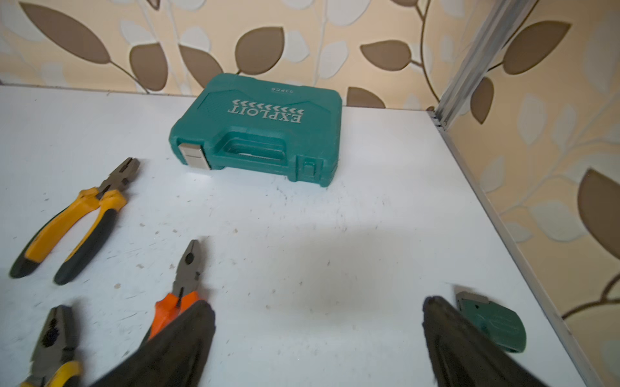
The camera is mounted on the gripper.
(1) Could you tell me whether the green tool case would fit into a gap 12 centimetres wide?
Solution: No.
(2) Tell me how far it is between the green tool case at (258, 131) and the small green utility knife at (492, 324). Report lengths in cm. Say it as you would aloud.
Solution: Thirty-seven centimetres.
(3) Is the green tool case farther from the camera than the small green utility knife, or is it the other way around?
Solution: The green tool case.
